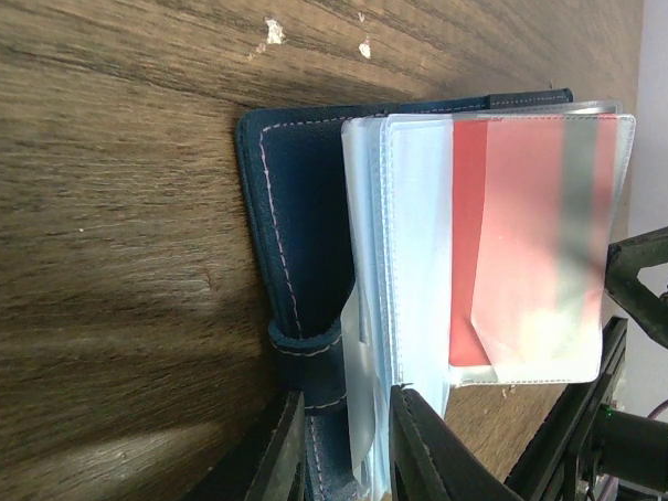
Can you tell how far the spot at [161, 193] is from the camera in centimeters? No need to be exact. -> 8 cm
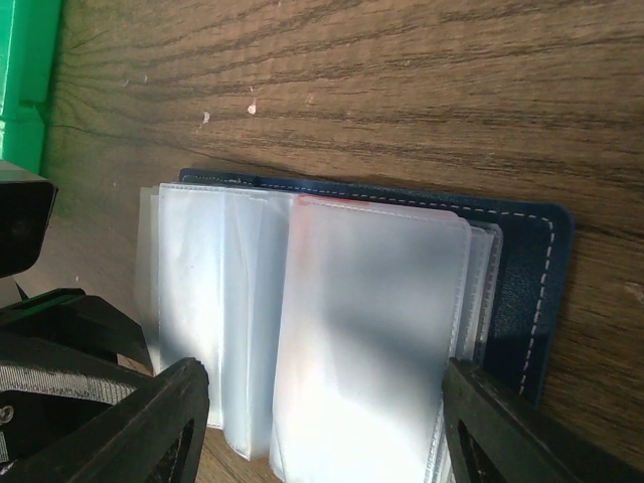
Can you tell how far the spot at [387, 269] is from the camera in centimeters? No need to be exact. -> 11 cm
